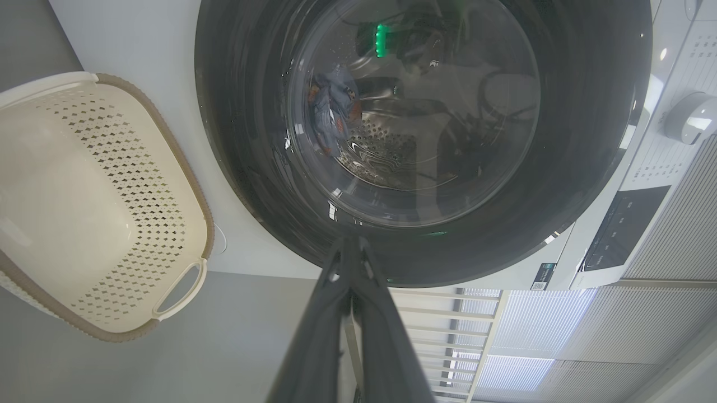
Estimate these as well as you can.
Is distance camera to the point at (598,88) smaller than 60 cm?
yes
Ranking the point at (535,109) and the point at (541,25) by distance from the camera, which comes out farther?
the point at (535,109)
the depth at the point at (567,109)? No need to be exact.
28 cm
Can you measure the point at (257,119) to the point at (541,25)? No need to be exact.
31 cm
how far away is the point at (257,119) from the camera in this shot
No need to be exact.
32 cm
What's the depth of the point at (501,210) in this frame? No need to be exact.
35 cm
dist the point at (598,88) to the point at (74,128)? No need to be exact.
63 cm
